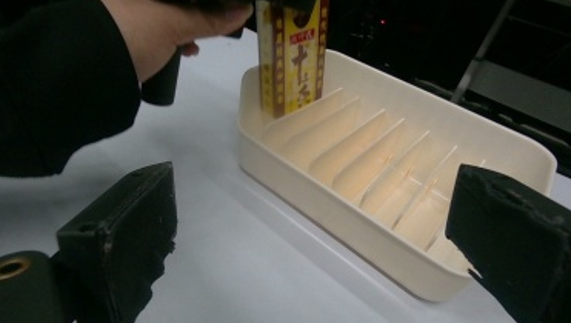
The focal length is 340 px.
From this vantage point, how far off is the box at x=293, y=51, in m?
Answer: 0.276 m
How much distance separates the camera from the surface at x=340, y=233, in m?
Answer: 0.268 m
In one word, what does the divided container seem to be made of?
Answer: Plastic
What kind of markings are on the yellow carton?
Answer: Printed characters
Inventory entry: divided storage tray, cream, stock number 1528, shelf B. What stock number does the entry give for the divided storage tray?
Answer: Stock number 1528
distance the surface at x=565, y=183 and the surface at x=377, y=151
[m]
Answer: 0.278 m
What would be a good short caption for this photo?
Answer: A yellow printed carton stands at one end of a cream divided tray as a hand reaches in nearby.
